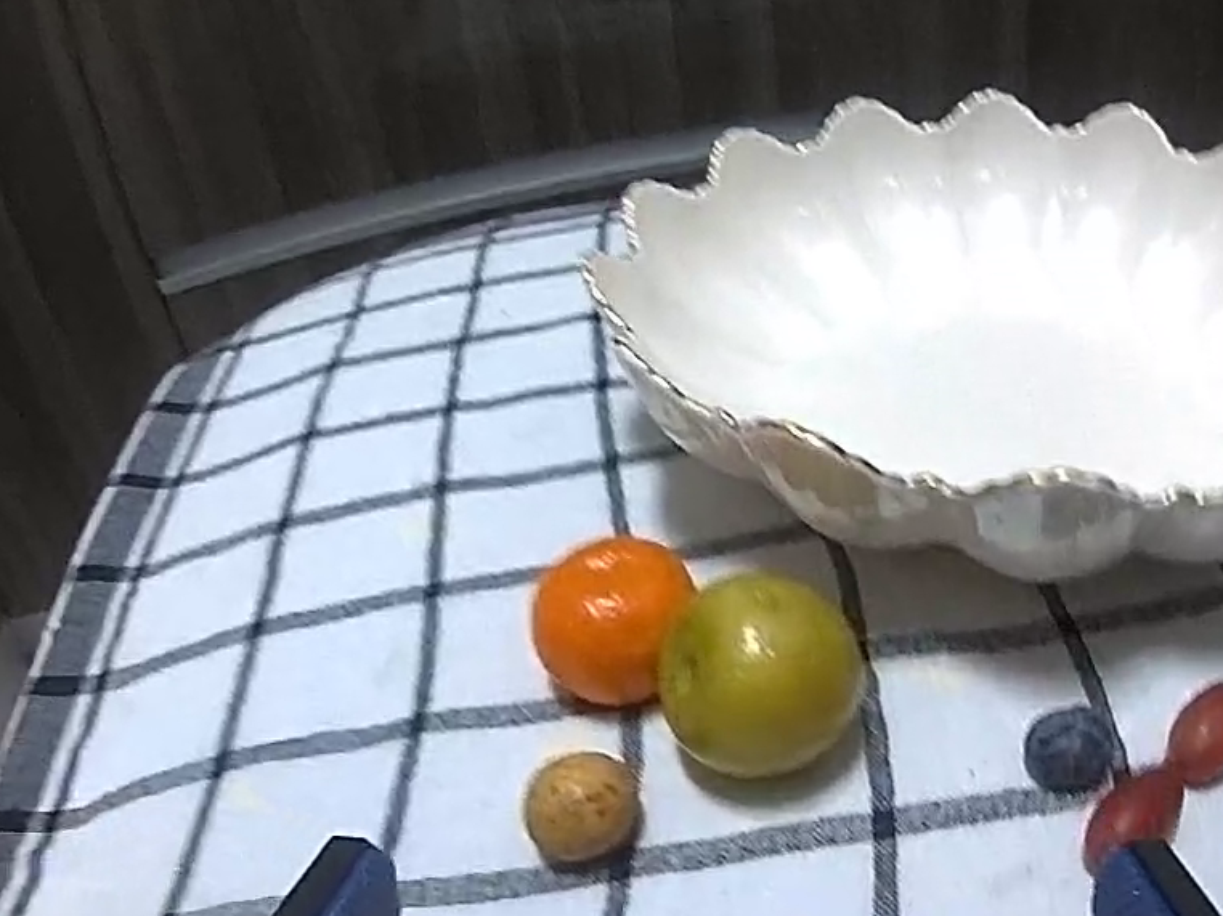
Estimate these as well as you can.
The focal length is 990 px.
Input: Which is nearer to bumping into the top border of the picture: the green fruit seen at (x=759, y=666) or the small tan round fruit seen at (x=581, y=804)? Answer in JSON.
Output: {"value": "the green fruit"}
Input: After applying np.flipud to the image, which would appear lower, the green fruit seen at (x=759, y=666) or the small tan round fruit seen at (x=581, y=804)? Answer in JSON.
Output: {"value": "the green fruit"}
